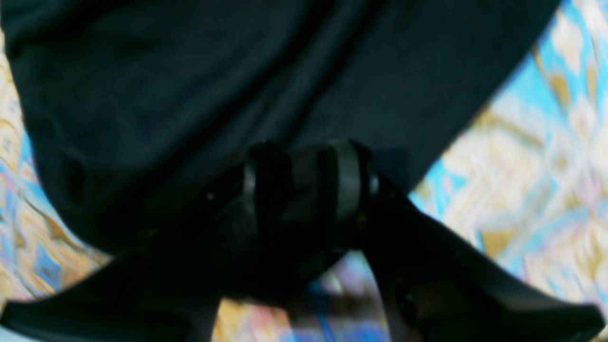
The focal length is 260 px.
Seen from the camera, the black fabric @ (x=199, y=95) lies at a depth of 11.5 centimeters.
The actual distance between the spot at pixel (x=39, y=199) and the black fabric @ (x=199, y=95) is close to 14.4 centimeters.
The distance from the camera to the spot at pixel (x=398, y=123) is 10.7 centimeters.
The segment joining the spot at pixel (x=499, y=122) and the spot at pixel (x=351, y=88) has a length of 5.7 centimeters.
The camera is separated from the spot at pixel (x=524, y=148) by 9.6 centimeters.
From the viewpoint of this photo, the spot at pixel (x=414, y=86) is 10.3 centimeters away.
The range from the camera to the spot at pixel (x=351, y=88) is 10.7 centimeters.
Seen from the camera, the spot at pixel (x=39, y=199) lies further off than the spot at pixel (x=499, y=122) by about 6.7 centimeters.
